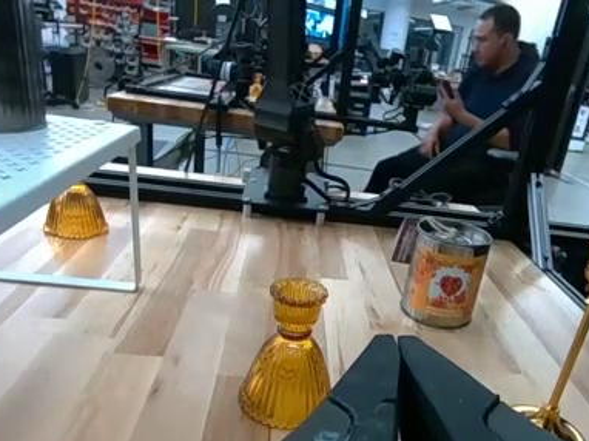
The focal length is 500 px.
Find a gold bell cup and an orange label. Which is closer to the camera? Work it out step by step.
Gold bell cup: at (76, 216), depth ≈ 57.9 cm
Orange label: at (446, 275), depth ≈ 48.8 cm
Comparison: 48.8 < 57.9
Answer: orange label
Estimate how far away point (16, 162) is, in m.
0.287
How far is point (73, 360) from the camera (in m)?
0.378
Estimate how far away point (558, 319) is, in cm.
57.2
